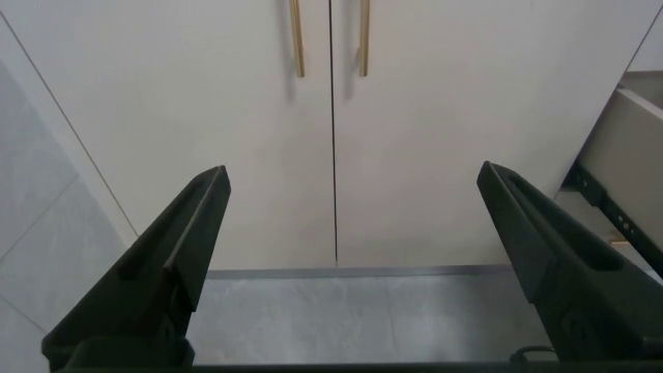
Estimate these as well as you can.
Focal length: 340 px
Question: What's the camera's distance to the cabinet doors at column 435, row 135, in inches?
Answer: I'd estimate 21.4 inches.

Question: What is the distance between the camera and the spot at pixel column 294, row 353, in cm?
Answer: I'd estimate 76.5 centimeters.

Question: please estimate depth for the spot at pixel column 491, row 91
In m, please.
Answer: The spot at pixel column 491, row 91 sits about 0.493 meters away.

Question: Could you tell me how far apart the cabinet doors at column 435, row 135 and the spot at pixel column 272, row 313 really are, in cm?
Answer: It's about 58.1 centimeters.

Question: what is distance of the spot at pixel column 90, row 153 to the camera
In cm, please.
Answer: The depth is 54.8 centimeters.

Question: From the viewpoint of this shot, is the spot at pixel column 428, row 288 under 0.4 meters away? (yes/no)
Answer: No

